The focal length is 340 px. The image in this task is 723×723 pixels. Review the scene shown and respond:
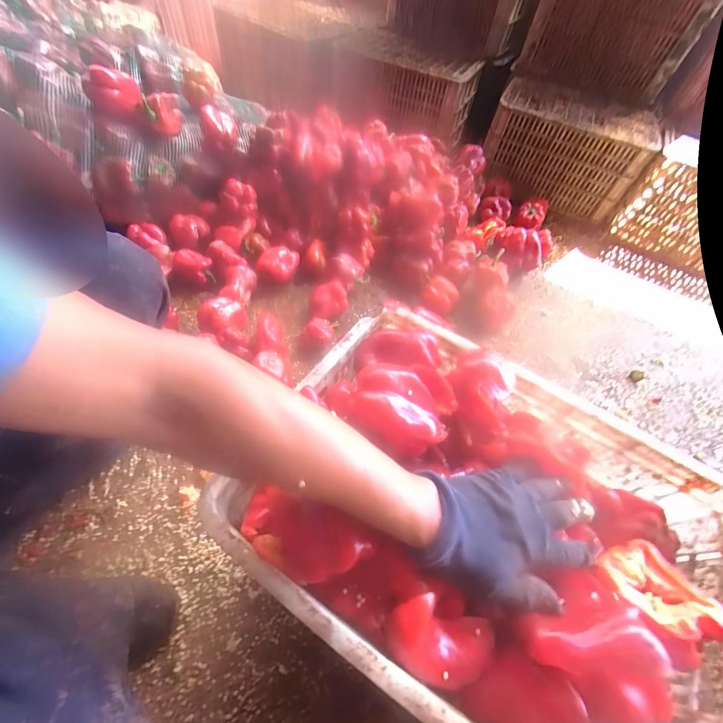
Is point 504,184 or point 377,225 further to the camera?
point 504,184

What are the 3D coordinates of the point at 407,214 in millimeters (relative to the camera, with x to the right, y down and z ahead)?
(137, -442, 1008)

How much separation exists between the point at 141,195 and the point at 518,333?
3.652 feet

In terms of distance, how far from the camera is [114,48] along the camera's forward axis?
4.463 feet

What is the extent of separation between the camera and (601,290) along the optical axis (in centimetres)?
100.9

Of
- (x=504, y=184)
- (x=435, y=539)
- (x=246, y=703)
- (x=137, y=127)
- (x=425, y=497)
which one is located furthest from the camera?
(x=504, y=184)

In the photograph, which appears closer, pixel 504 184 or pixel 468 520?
pixel 468 520

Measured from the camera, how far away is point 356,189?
1.081m

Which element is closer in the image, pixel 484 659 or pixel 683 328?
pixel 484 659

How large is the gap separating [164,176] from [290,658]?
1206 millimetres

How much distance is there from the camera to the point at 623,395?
0.783 m

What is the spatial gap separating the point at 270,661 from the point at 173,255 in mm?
919

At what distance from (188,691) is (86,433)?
1.555 ft

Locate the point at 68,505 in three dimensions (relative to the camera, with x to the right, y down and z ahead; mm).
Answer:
(-481, 236, 551)

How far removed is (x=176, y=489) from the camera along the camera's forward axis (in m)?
0.574

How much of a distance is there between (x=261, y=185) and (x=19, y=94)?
63.1 centimetres

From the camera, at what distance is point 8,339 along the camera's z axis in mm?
147

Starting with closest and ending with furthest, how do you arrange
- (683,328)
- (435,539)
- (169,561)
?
(435,539)
(169,561)
(683,328)

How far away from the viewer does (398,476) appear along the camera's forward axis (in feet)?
1.030

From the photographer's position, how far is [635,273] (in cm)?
109.9

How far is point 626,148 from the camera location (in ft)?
3.396

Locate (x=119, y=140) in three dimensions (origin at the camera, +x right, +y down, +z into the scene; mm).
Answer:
(-692, -632, 959)

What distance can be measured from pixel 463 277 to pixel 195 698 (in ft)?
3.110
